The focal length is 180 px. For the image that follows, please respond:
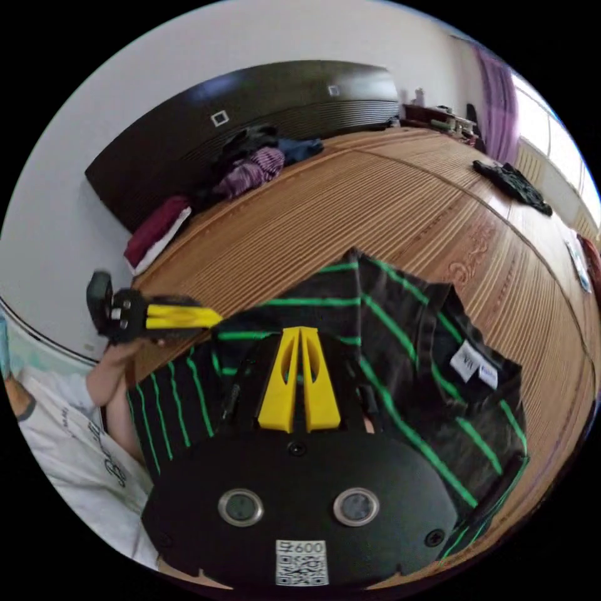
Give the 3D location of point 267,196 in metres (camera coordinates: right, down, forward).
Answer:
(-0.118, -0.429, 0.603)

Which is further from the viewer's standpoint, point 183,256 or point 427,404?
point 183,256

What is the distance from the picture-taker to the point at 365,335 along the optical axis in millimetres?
291

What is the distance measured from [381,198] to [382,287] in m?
0.333

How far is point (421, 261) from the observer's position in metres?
0.326

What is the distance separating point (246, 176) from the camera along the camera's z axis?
65.1 cm

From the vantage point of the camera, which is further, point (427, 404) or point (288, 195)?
point (288, 195)

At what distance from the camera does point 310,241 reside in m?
0.430

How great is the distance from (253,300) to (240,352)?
0.393 feet

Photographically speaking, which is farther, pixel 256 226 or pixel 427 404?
pixel 256 226

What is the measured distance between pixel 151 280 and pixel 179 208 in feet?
1.148

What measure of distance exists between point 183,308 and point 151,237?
23.27 inches

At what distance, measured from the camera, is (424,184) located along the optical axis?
43.6 centimetres

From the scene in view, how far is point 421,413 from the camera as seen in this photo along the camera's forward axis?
20.8 cm

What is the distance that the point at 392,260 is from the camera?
346 millimetres

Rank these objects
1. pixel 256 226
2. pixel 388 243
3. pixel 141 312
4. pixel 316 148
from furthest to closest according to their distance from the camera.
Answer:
pixel 316 148
pixel 256 226
pixel 388 243
pixel 141 312

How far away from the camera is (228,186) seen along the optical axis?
2.184 feet

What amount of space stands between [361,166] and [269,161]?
0.429m

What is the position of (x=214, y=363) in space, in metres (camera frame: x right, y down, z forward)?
(-0.175, 0.118, 0.336)

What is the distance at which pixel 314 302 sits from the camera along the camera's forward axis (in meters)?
0.345

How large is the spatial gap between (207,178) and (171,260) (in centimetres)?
60.6

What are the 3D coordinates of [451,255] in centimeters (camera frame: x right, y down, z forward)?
(35.8, -12.1, 31.0)

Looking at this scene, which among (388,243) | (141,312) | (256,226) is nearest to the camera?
(141,312)
